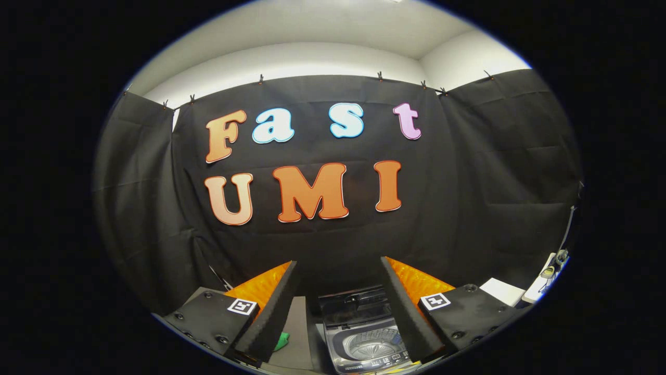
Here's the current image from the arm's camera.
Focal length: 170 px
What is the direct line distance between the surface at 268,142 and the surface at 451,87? ~1633mm
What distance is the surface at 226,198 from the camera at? 871mm, roughly.
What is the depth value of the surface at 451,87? It's about 960mm away.
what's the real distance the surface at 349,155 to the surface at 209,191 That's roughly 904mm.
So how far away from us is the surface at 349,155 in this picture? I'd estimate 928mm.
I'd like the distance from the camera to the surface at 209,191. Its depth is about 849mm.
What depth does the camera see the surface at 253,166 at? The surface at 253,166 sits about 871mm away.
